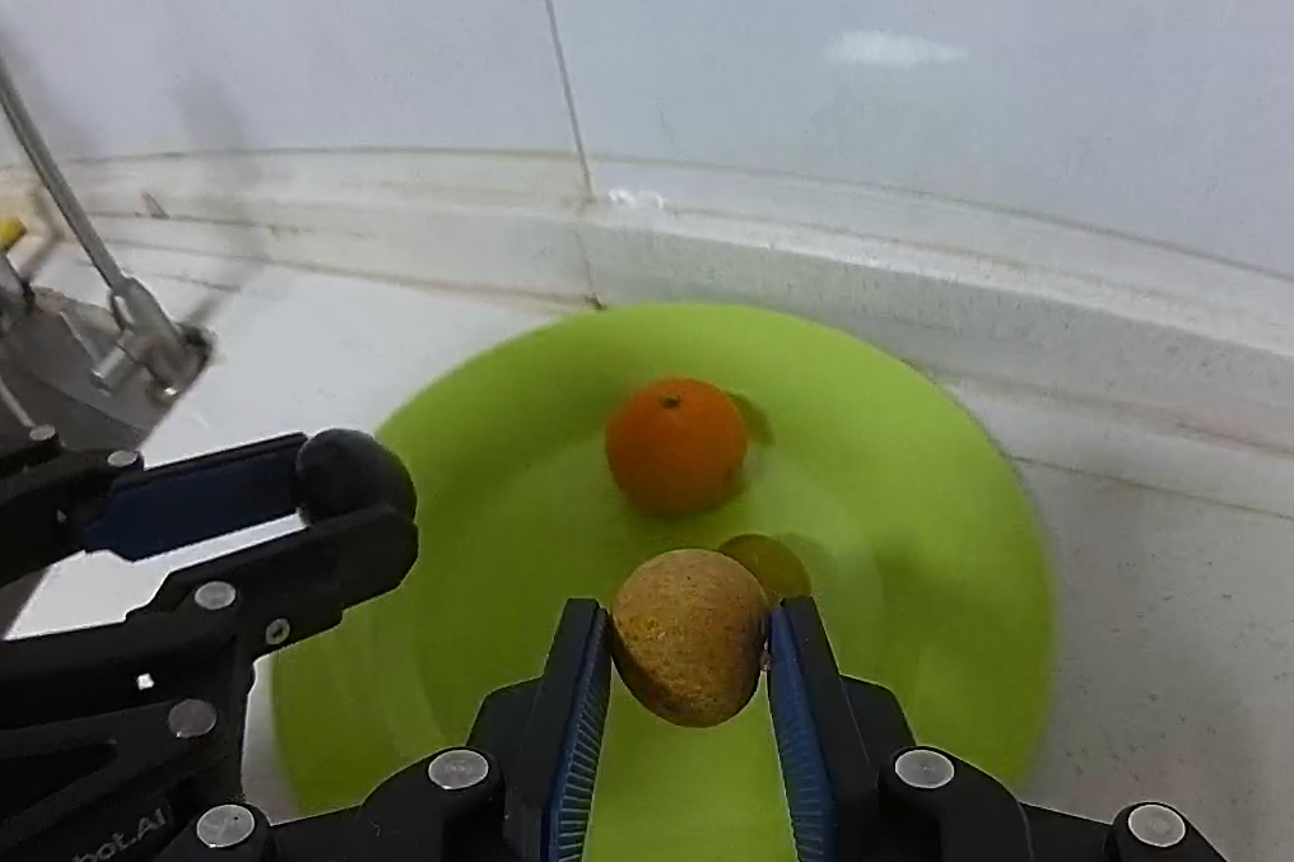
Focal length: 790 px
Would a small pan to the right move the green plate near (870, 474) closer to the edge of the picture?
no
Would a depth camera at this viewpoint give the tan speckled round fruit near (687, 611) a lesser depth reading than the orange near (679, 433)?
yes
In a y-up frame laid over the photo, is the y component of the offset vector from the orange near (679, 433) toward the tan speckled round fruit near (687, 611) positive or negative?
negative
